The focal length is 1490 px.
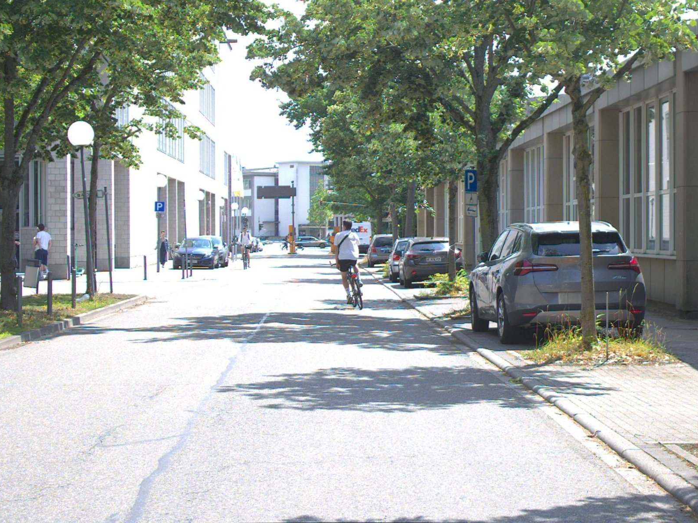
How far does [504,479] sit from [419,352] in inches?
391

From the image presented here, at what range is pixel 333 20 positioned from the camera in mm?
27702

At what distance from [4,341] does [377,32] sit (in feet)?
27.3

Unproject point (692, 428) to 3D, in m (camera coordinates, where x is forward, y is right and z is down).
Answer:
(11.53, 2.66, 1.28)

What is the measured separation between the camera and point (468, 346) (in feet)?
67.1

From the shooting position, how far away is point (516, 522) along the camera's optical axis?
26.2ft

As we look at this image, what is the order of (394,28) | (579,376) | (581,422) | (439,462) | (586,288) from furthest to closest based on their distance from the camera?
(394,28)
(586,288)
(579,376)
(581,422)
(439,462)

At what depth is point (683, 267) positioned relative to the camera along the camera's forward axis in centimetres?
2729

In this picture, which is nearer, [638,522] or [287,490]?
[638,522]

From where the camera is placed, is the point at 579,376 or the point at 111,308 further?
the point at 111,308

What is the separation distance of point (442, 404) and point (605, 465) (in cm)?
355

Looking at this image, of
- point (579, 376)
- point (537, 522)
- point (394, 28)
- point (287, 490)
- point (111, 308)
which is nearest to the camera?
point (537, 522)

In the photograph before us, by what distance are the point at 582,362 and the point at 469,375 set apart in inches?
58.2

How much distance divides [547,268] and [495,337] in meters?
2.19

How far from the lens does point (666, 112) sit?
32.7 meters

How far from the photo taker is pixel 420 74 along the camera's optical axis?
27.9 metres

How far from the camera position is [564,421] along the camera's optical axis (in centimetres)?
1210

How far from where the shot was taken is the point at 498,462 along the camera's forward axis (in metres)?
9.99

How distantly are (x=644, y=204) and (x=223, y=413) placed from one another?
20.2 m

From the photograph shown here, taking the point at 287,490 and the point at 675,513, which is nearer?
the point at 675,513

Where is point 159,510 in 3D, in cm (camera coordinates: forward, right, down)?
(815, -103, 135)

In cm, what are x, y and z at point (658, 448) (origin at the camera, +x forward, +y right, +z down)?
(1031, 214, 128)

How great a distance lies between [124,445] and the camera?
10.7m
